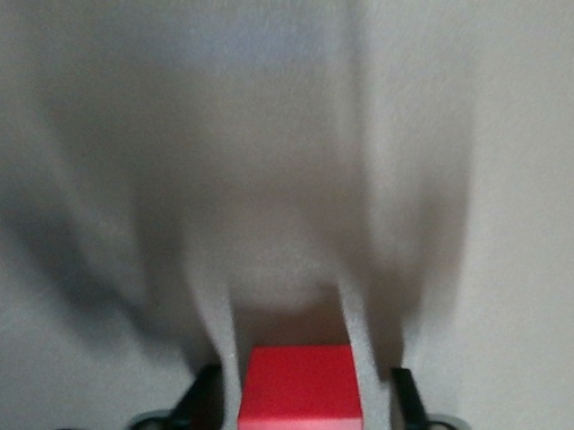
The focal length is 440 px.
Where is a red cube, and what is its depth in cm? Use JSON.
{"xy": [300, 414], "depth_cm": 12.1}
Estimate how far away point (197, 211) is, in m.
0.129
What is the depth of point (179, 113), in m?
0.118
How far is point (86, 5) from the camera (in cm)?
10.7
